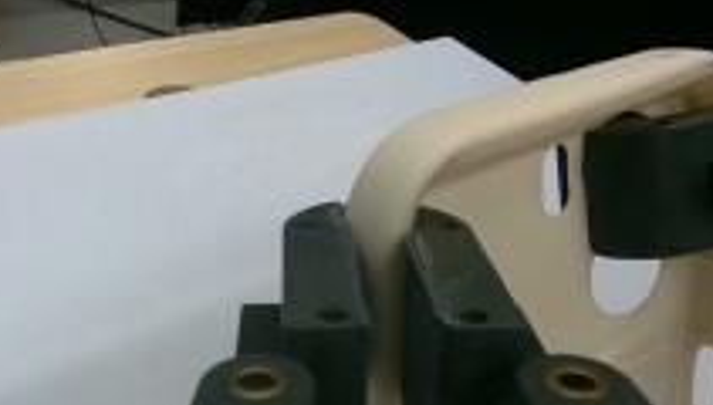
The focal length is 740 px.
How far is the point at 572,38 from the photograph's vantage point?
1.15m

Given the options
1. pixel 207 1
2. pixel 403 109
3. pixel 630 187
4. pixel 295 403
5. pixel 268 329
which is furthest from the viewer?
pixel 207 1

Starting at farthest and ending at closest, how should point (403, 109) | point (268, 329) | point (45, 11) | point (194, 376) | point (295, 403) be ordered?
point (45, 11) > point (403, 109) > point (194, 376) > point (268, 329) > point (295, 403)

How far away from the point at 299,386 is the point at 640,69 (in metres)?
0.08

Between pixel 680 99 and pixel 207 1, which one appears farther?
pixel 207 1

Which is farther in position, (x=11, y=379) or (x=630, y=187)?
(x=11, y=379)

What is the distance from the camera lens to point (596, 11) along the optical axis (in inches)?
43.73

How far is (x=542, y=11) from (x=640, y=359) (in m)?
1.07

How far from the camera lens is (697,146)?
4.83 inches

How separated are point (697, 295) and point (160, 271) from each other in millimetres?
217

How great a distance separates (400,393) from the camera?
0.10 m

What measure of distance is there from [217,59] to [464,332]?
19.13 inches

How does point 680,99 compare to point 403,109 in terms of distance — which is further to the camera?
point 403,109

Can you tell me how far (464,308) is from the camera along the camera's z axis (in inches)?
3.10

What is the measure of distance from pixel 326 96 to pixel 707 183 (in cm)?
37.4

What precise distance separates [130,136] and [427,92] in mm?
220

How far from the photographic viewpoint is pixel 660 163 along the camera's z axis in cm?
12.2

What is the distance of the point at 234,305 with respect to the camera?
0.32 metres

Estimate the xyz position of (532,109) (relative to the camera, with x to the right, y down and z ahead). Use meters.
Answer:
(0.025, -0.014, 0.109)

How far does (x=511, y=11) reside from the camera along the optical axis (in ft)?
3.98

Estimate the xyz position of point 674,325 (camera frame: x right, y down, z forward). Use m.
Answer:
(0.080, 0.031, 0.191)

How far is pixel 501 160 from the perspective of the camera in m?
0.12

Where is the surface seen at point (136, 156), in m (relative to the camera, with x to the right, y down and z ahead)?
(-0.116, -0.024, 0.382)
